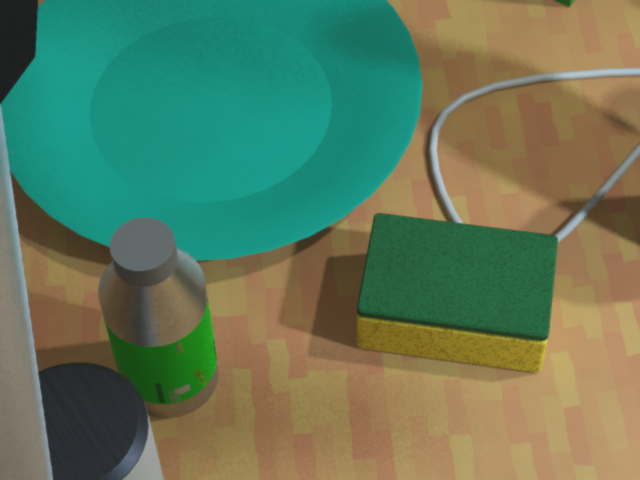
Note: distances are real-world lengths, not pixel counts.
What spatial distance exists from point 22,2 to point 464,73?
69.8cm

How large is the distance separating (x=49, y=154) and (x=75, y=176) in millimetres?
22

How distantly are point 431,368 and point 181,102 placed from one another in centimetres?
23.1

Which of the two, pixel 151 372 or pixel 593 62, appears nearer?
pixel 151 372

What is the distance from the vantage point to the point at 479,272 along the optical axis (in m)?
0.747

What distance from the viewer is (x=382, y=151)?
82.0cm

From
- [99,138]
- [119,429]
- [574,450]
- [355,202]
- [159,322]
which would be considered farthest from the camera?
[99,138]

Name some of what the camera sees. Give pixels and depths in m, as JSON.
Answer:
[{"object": "plate", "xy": [212, 116], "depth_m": 0.857}]

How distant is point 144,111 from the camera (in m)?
0.860

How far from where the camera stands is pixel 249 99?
2.834ft

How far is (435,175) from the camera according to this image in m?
0.827

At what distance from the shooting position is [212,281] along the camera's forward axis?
79.4 centimetres

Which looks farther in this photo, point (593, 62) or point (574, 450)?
point (593, 62)

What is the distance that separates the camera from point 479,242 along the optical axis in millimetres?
758

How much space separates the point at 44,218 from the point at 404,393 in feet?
0.760

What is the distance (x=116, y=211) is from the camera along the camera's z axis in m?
0.807

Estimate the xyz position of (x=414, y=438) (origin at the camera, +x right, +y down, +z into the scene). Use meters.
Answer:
(0.048, 0.101, 0.736)

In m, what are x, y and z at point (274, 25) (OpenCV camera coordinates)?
(-0.028, -0.133, 0.897)
